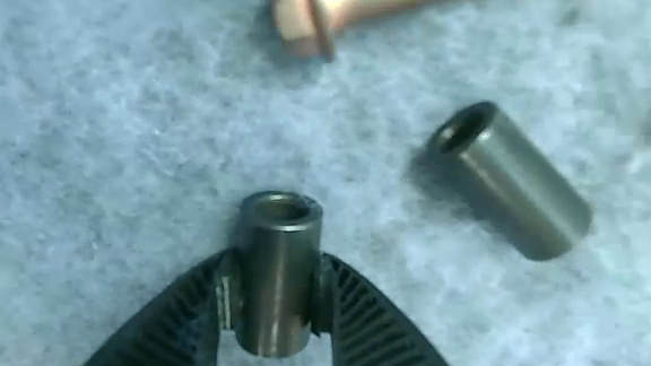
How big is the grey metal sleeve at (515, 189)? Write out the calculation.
Real size: about 3.6 cm
Opposite edges: (450, 118), (569, 248)
Size in pixels = sqrt((569 - 450)^2 + (248 - 118)^2) = 176 px
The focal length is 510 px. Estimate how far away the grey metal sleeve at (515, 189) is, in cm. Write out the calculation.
Distance from the camera = focal length * real size / size in pixels = 510 * 3.6 / 176 = 10.4 cm
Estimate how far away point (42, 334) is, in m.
0.132
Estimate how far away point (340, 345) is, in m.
0.095
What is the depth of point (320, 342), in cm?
13.1
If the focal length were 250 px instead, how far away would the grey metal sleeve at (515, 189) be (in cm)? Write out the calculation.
Distance from the camera = focal length * real size / size in pixels = 250 * 3.6 / 176 = 5.1 cm
